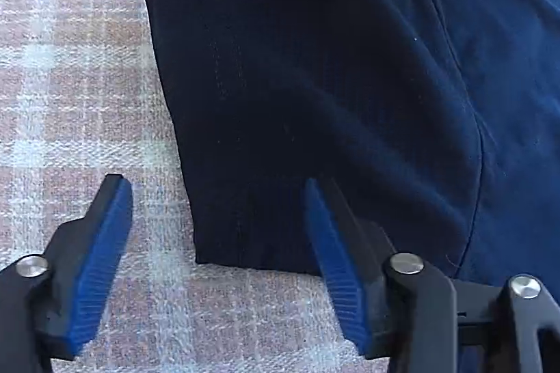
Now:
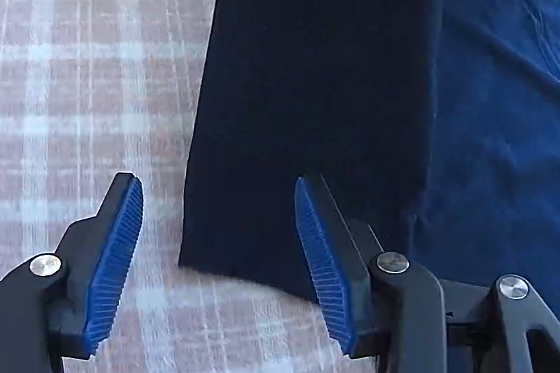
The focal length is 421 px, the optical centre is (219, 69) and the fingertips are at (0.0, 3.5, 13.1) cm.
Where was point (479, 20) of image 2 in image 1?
out of view
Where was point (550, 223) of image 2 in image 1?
out of view
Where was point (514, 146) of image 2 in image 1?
out of view
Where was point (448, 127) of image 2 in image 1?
[503, 81]
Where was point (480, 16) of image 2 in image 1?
out of view
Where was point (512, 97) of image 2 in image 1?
out of view
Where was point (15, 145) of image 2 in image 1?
[12, 78]
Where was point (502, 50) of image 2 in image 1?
[549, 10]
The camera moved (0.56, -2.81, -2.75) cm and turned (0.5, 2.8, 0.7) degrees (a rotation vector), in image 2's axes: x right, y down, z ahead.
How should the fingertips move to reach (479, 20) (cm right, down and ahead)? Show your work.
In image 1: out of view, so can't triangulate
Depth by eye ≈ 27.1 cm
Right of the camera ≈ 19.6 cm
Down from the camera ≈ -3.7 cm
From the fingertips = (right, down, depth) − fingertips = (19.6, -3.7, 27.1) − (0.0, 3.5, 13.1) = (19.6, -7.2, 14.0) cm
Between the fingers? no
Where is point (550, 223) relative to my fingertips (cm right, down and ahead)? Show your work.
In image 1: out of view, so can't triangulate
Depth by eye ≈ 18.8 cm
Right of the camera ≈ 20.7 cm
Down from the camera ≈ 9.6 cm
From the fingertips = (right, down, depth) − fingertips = (20.7, 9.6, 18.8) − (0.0, 3.5, 13.1) = (20.7, 6.1, 5.7) cm
Between the fingers? no
